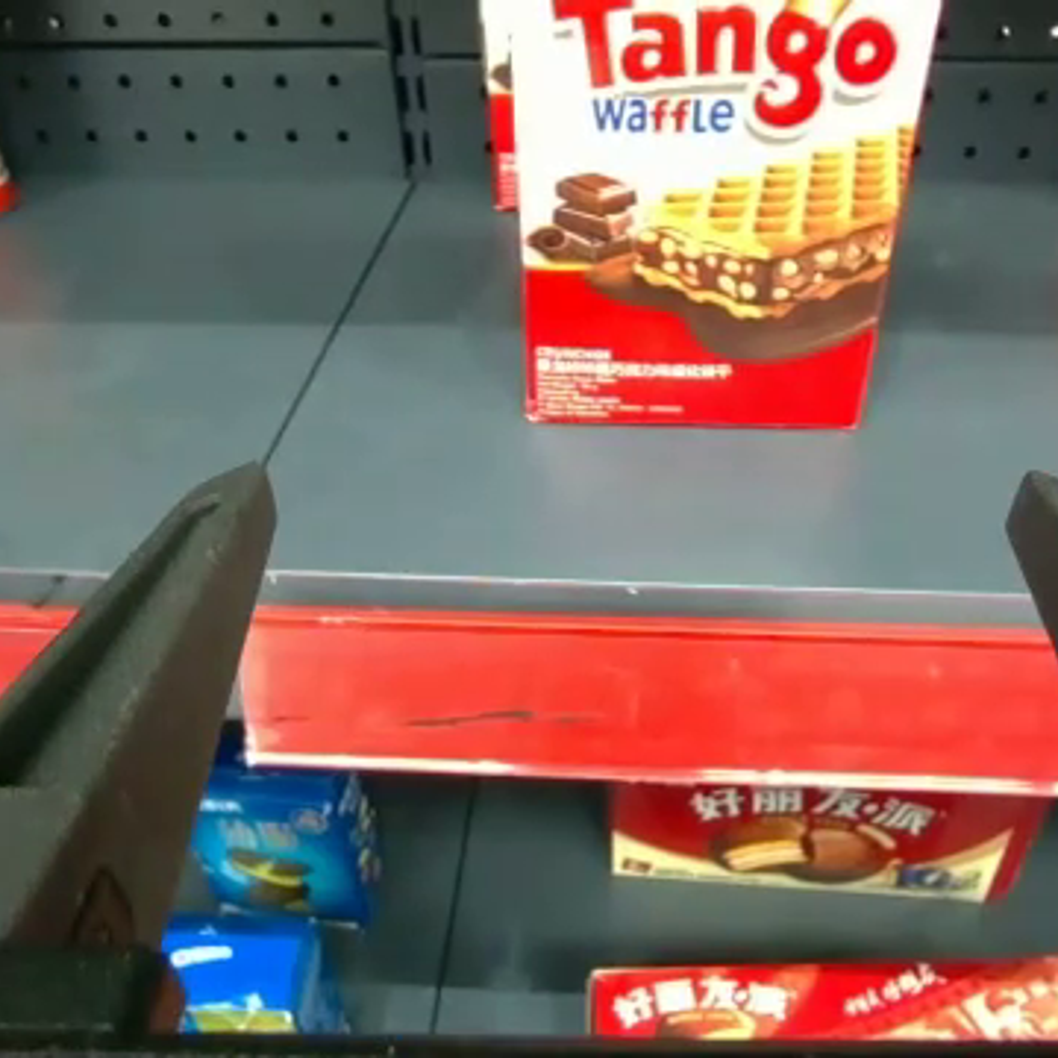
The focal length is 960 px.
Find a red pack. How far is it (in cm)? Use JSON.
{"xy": [750, 836], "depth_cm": 63.2}
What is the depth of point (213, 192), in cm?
43.5
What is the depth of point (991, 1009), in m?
0.46
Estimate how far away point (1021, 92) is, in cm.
42.9
